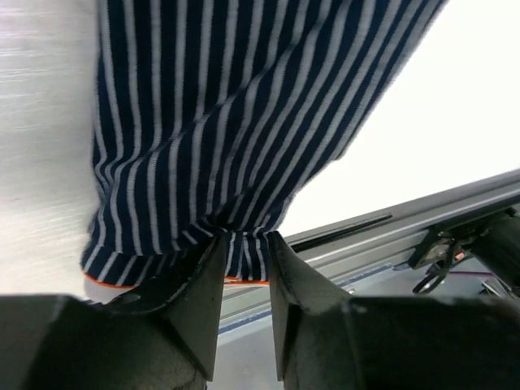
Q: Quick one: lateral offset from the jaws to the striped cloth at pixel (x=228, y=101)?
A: Left by 0.005 metres
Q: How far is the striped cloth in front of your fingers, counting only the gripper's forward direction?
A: About 0.013 metres
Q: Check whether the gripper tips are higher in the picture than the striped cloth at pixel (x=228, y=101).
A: No
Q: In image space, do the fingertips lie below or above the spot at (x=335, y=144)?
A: Below
